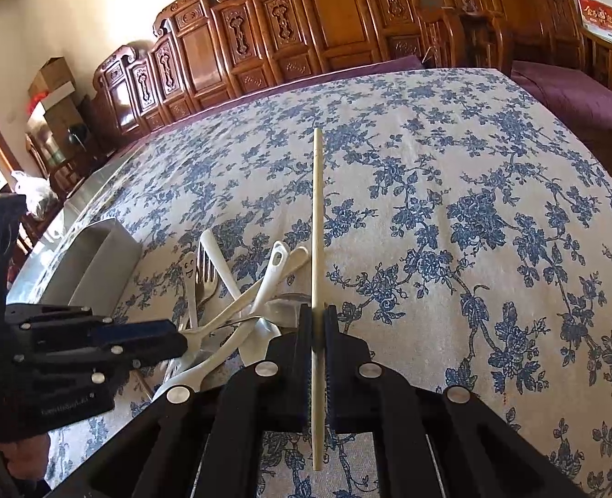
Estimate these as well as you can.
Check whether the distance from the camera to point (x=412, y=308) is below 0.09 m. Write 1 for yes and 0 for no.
0
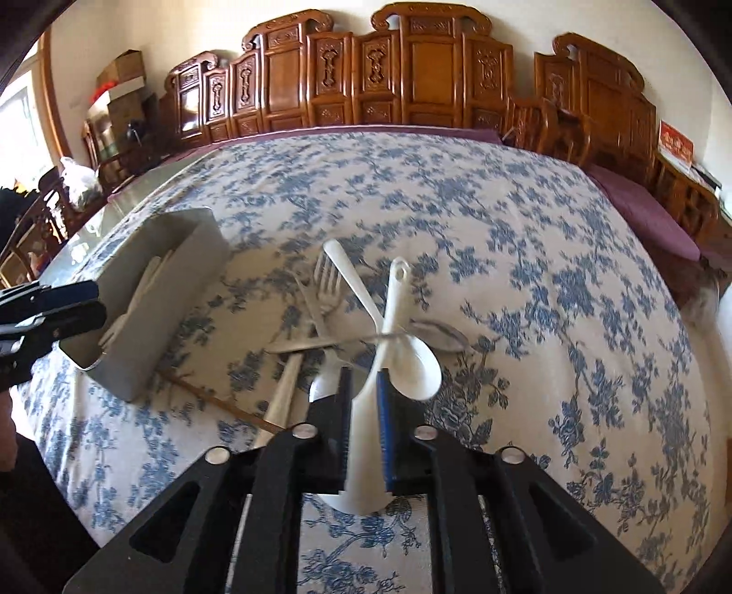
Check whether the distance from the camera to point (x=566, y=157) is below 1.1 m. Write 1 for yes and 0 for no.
1
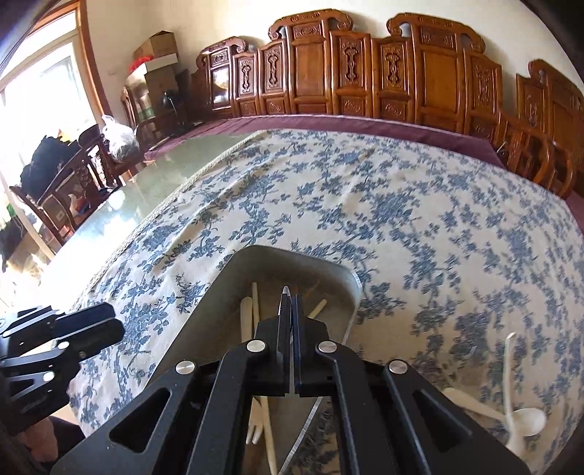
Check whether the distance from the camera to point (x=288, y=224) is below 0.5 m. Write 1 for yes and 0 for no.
1
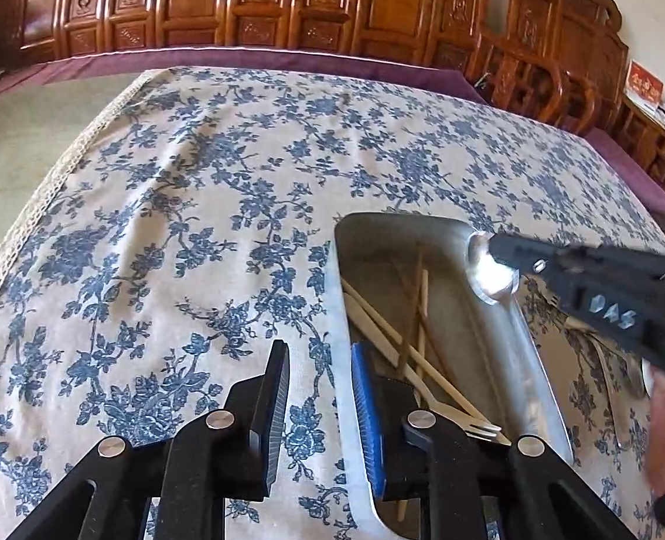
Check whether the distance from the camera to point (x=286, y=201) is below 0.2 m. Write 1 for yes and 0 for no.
0
